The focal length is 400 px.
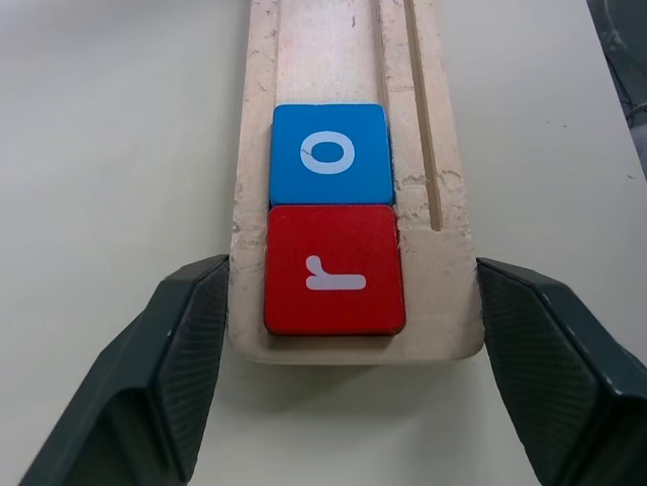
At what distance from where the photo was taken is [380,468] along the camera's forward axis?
9.2cm

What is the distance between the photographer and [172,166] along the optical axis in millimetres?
127

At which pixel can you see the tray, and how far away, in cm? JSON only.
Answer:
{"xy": [334, 61], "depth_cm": 12.1}

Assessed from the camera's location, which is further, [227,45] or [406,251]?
[227,45]

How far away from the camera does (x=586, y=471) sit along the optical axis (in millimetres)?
63

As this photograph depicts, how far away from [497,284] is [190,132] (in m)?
0.106

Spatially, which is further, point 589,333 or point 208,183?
point 208,183

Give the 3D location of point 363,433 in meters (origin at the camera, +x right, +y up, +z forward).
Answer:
(0.010, -0.046, 0.096)

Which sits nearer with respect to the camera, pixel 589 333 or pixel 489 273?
pixel 589 333

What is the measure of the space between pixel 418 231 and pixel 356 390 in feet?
0.143

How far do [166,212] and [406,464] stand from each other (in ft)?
0.318

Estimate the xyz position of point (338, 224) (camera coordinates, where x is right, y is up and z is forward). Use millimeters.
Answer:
(4, 5, 93)

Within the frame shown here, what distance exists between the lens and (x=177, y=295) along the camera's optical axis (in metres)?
0.071

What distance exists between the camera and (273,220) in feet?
0.312

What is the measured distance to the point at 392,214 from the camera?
3.75 inches

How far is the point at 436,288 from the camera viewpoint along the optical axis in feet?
0.310

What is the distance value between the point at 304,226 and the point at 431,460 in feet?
0.206

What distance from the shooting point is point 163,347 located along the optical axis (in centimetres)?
6.2
